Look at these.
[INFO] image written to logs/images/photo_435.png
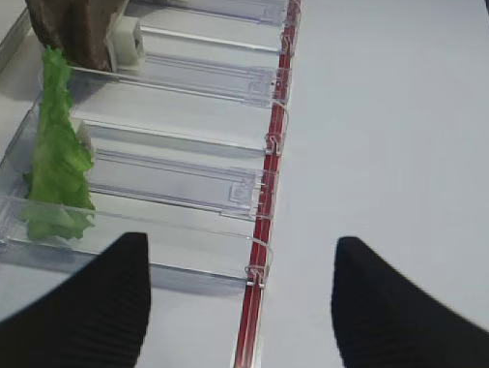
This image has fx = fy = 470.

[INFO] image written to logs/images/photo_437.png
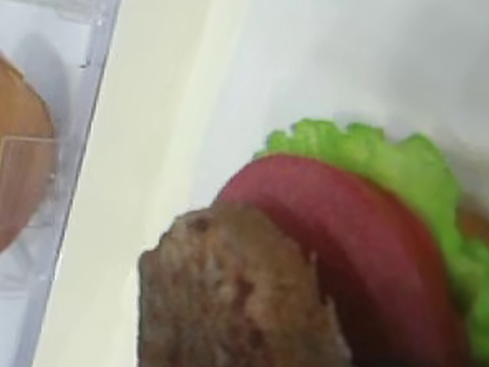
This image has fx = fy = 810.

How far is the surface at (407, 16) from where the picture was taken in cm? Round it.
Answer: 18
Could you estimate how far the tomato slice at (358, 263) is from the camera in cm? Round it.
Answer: 14
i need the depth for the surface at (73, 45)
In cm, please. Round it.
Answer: 32
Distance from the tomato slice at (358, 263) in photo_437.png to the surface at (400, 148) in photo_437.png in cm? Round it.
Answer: 2
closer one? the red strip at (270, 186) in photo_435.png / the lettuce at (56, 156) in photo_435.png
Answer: lettuce
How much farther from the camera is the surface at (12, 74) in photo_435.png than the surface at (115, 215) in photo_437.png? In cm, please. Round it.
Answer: 13
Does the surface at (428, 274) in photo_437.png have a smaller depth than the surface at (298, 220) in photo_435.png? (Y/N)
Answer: Y.
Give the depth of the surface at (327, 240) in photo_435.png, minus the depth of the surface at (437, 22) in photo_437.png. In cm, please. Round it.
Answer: 16
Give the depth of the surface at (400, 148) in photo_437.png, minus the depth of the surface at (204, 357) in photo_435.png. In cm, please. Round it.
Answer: -13
